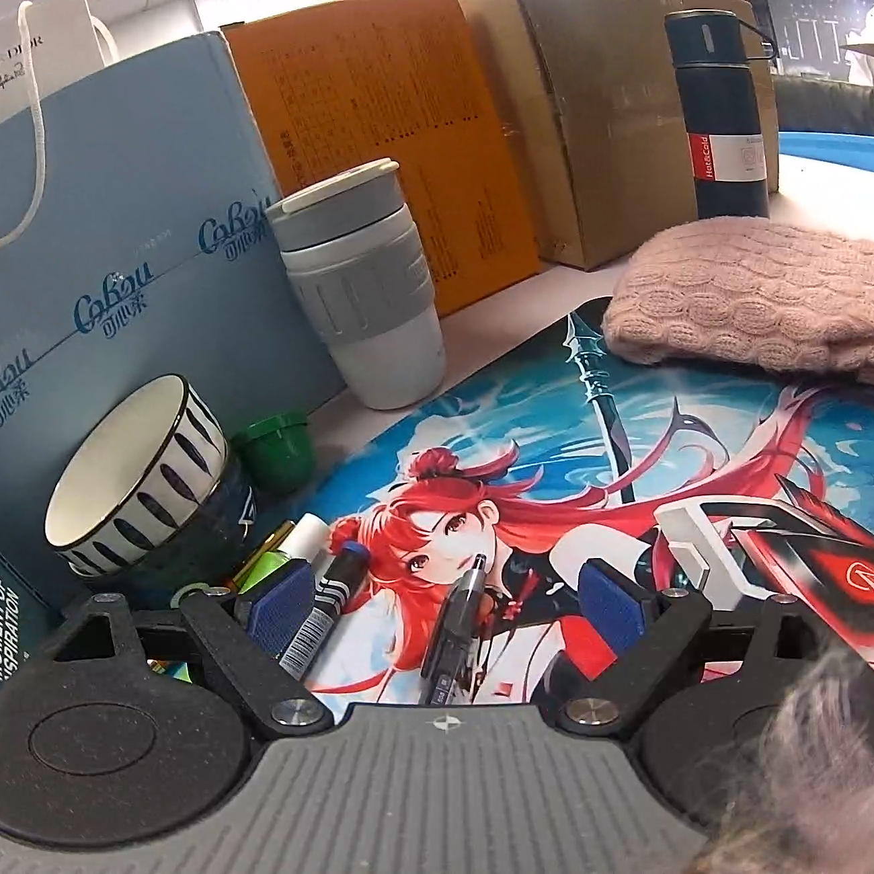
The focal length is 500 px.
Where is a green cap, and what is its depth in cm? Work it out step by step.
Location: (277, 451)
Edge pixels: (264, 419), (299, 489)
Size in the image = √((299 - 264)² + (489 - 419)²) = 78 px
Physical size ≈ 4.4 cm
Depth = focal length × physical size / size in the image = 500 × 4.4 / 78 = 28.2 cm
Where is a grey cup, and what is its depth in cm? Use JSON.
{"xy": [362, 283], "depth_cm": 26.0}
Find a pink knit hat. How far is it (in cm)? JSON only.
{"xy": [792, 310], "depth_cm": 21.2}
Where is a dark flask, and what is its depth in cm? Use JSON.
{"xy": [728, 115], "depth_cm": 27.2}
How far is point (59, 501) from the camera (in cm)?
21.0
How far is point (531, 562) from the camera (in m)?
0.198
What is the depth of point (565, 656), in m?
0.162
